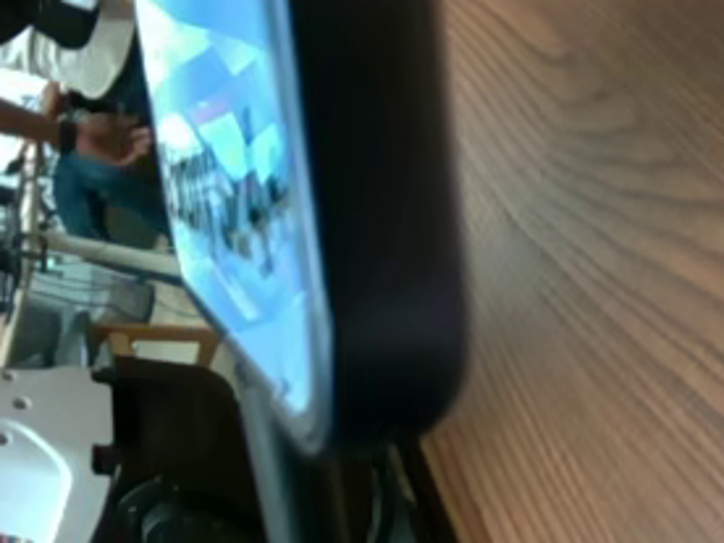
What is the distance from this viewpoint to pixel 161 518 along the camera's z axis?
34.5 cm

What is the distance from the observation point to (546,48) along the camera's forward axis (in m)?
0.432

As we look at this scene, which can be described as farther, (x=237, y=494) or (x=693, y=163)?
(x=237, y=494)

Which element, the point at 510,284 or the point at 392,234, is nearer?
the point at 392,234

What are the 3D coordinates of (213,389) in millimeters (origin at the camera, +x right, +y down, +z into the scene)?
(-68, 54, 387)

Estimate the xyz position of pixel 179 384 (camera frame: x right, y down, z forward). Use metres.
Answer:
(-0.082, 0.051, 0.383)

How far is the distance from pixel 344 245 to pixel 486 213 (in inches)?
16.32

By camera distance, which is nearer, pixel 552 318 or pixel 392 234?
pixel 392 234

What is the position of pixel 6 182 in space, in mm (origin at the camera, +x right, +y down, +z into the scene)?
(-1038, -259, 2491)

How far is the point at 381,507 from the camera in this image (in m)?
0.410

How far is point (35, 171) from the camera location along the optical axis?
2.537 m

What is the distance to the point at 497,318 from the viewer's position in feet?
1.373

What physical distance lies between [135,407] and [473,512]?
164 millimetres

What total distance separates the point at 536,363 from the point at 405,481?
8.9 centimetres

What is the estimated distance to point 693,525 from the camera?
0.292m

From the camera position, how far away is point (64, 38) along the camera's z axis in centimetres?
134.4

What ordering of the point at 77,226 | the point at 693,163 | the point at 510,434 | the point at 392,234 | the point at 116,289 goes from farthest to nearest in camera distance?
the point at 77,226
the point at 116,289
the point at 510,434
the point at 693,163
the point at 392,234

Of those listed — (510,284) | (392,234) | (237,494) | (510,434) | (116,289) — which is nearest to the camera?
(392,234)

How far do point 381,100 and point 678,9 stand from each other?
1.184ft

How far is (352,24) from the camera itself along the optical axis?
0.037 meters

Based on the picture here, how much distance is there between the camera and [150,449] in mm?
348

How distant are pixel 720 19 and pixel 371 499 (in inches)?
10.34
